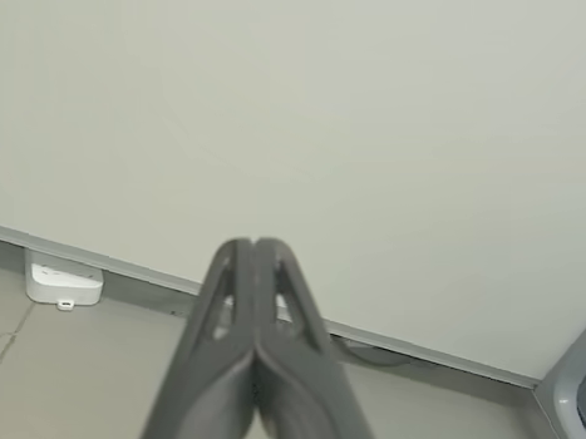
<question>The surface at <491, 350> vs the surface at <256, 167>: is the first one nearer the camera?</question>
<answer>no</answer>
<question>What distance separates the surface at <427, 107> from the surface at <520, 168>? Measure in cm. A rough figure will do.</question>
<answer>14 cm</answer>
<question>How far apart, point to point, are the surface at <201, 168> and the surface at <11, 200>? Measure in cm. A rough figure will do.</question>
<answer>24 cm</answer>
<question>Please report the distance between the lens and the surface at <201, 168>. Measure in cm. A rough figure will do.</question>
<answer>71 cm</answer>
